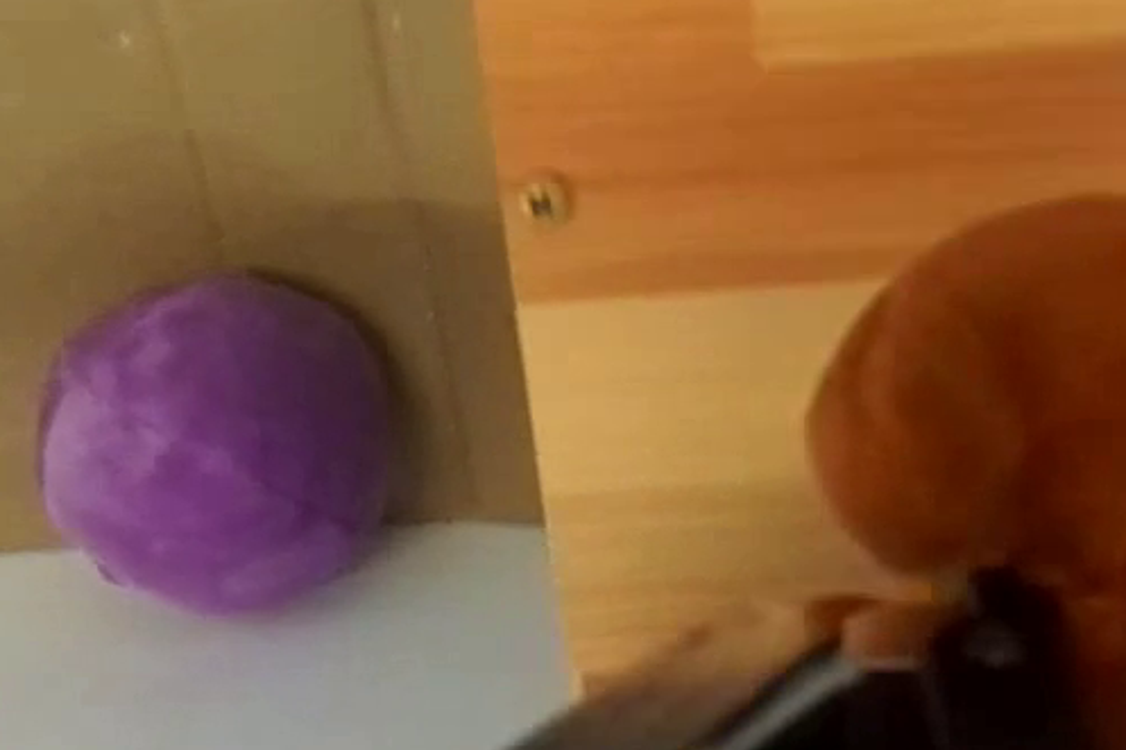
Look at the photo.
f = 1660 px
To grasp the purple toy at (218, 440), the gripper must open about 6.8 centimeters.
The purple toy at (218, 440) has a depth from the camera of 30.2 centimeters.
